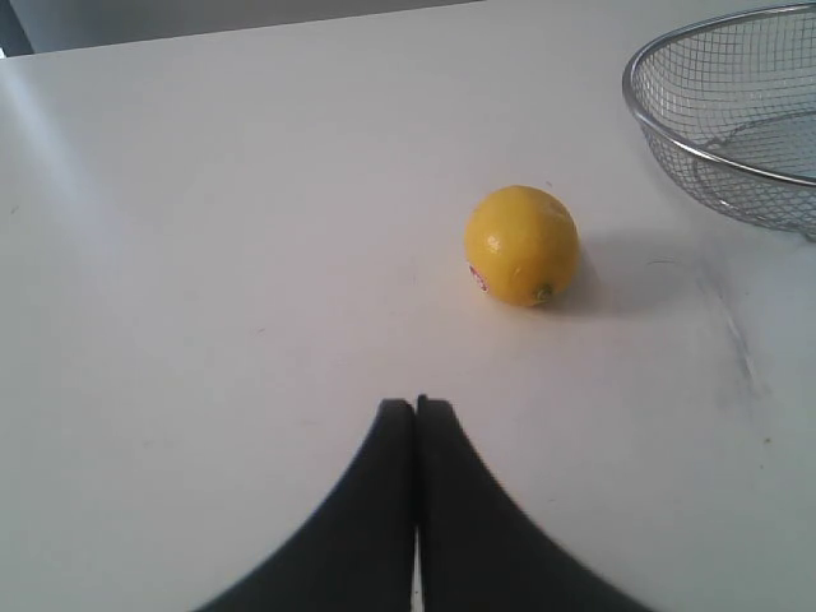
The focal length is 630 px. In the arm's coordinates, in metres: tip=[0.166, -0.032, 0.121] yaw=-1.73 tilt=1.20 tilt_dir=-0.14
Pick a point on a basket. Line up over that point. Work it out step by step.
Basket: pixel (718, 92)
Where the gripper would land: below the picture
Error right in the picture: about 0.210 m
Error up in the picture: about 0.347 m
Picture right, in the arm's axes = (cos(yaw), sin(yaw)) = (cos(-1.73), sin(-1.73)) = (-0.159, -0.987)
Picture up, in the arm's axes = (-sin(yaw), cos(yaw)) = (0.987, -0.159)
Move = error right * picture right + error up * picture up = 0.210 * (-0.159, -0.987) + 0.347 * (0.987, -0.159) = (0.309, -0.262) m
Target = tip + move = (0.166, -0.032) + (0.309, -0.262) = (0.475, -0.294) m
Length of the move = sqrt(0.309^2 + (-0.262)^2) = 0.405 m
Lined up before the move (within 0.02 m)? 0.405 >= 0.02, so no
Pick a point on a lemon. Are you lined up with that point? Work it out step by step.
Lemon: pixel (523, 249)
Where the gripper would land: below the picture
Error right in the picture: about 0.049 m
Error up in the picture: about 0.156 m
Picture right, in the arm's axes = (cos(yaw), sin(yaw)) = (cos(-1.73), sin(-1.73)) = (-0.159, -0.987)
Picture up, in the arm's axes = (-sin(yaw), cos(yaw)) = (0.987, -0.159)
Move = error right * picture right + error up * picture up = 0.049 * (-0.159, -0.987) + 0.156 * (0.987, -0.159) = (0.146, -0.073) m
Target = tip + move = (0.166, -0.032) + (0.146, -0.073) = (0.312, -0.105) m
Length of the move = sqrt(0.146^2 + (-0.073)^2) = 0.163 m
Lined up (within 0.02 m)? 0.163 >= 0.02, so no
